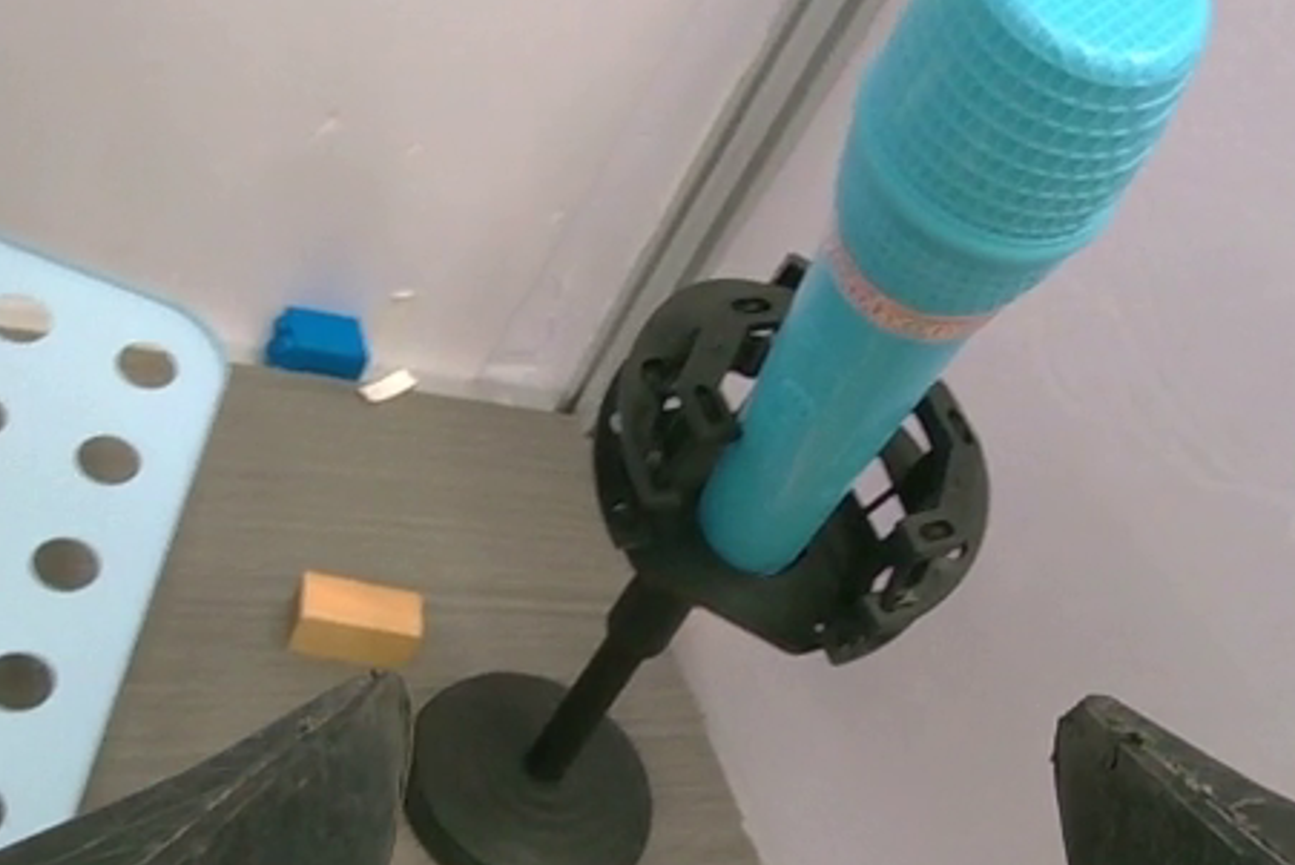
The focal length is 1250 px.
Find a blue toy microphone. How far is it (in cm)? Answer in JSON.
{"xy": [1040, 53], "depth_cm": 16.5}
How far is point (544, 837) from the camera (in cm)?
49.2
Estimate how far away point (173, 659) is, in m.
0.48
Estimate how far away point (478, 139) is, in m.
0.61
